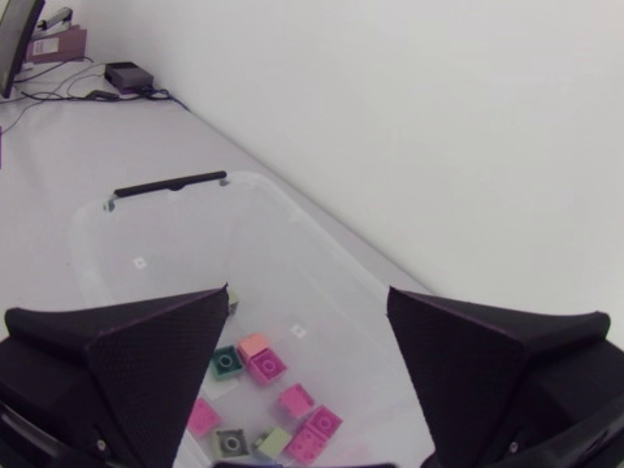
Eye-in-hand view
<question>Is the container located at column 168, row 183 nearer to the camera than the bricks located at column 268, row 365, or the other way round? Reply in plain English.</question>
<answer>I'd say the container.</answer>
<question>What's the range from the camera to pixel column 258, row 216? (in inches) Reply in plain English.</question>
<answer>The camera is 11.4 in from pixel column 258, row 216.</answer>
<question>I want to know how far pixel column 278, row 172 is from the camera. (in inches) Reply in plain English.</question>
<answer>The depth is 25.9 in.</answer>
